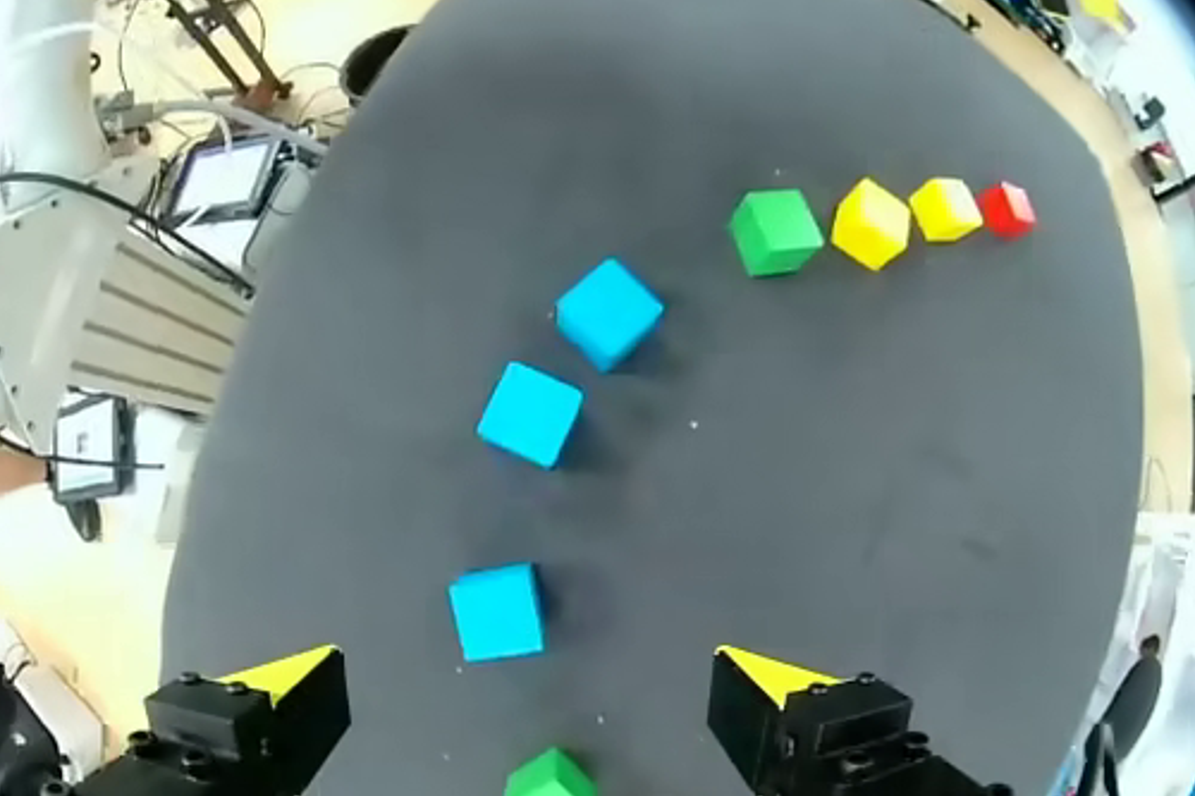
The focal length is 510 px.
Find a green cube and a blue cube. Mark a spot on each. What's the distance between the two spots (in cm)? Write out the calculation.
Green cube: pixel (548, 794), depth ≈ 17.6 cm
Blue cube: pixel (608, 314), depth ≈ 18.1 cm
Gap in the image plane ≈ 19.1 cm
Depth gap = 18.1 − 17.6 = 0.5 cm
Total distance = √(gap in the image plane² + depth gap²) = √(19.1² + 0.5²) = 19.1 cm
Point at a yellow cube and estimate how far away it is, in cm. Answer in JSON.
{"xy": [873, 221], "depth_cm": 17.9}
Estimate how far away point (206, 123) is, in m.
0.802
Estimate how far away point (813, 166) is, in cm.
21.1
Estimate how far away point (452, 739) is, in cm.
20.9
